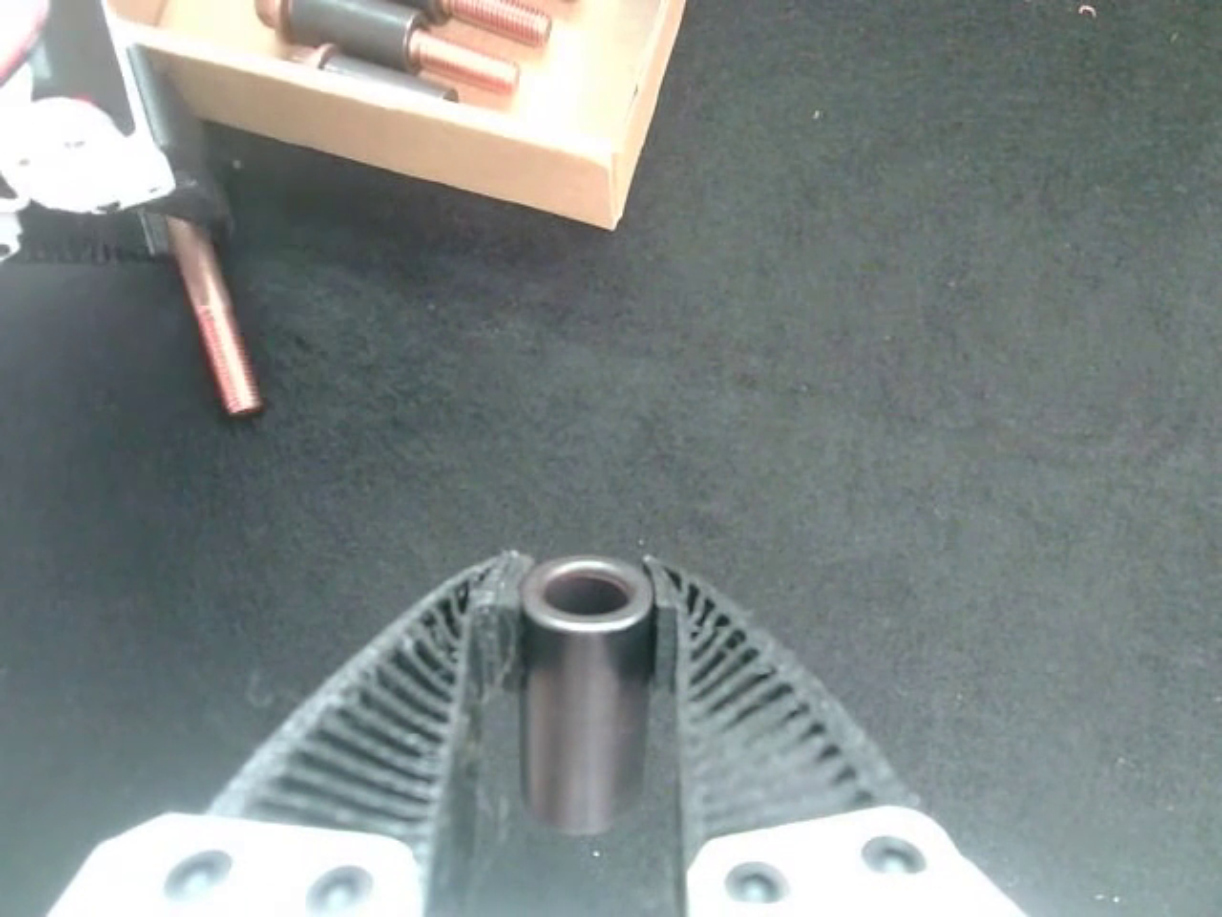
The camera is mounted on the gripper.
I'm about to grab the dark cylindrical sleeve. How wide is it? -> about 0.7 inches
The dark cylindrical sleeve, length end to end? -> about 1.7 inches
